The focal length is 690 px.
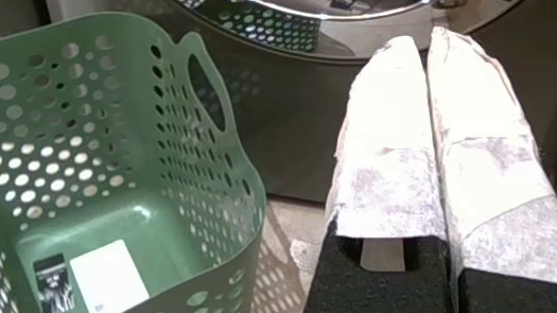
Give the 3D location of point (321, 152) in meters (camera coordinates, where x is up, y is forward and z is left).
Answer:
(0.007, 0.947, -0.059)

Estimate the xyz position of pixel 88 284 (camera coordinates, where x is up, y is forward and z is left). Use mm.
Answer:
(-162, 948, 242)

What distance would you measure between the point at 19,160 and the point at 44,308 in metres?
0.187

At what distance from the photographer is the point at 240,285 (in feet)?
2.168

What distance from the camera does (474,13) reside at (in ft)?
2.349

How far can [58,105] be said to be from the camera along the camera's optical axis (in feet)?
2.924

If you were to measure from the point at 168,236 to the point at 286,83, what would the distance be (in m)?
0.282

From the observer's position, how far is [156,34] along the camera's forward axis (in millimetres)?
807

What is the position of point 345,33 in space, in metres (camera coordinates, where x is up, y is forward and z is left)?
(0.138, 0.763, -0.074)

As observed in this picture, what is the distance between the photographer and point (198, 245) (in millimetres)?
949

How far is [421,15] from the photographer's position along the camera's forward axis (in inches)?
28.57

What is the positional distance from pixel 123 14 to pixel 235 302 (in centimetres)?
35.8

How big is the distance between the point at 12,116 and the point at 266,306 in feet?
1.274

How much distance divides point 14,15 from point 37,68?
122 millimetres

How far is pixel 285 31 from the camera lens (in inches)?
30.84

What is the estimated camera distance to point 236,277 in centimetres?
63.7

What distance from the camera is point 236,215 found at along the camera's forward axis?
76.8 centimetres

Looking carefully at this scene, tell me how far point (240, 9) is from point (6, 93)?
11.75 inches
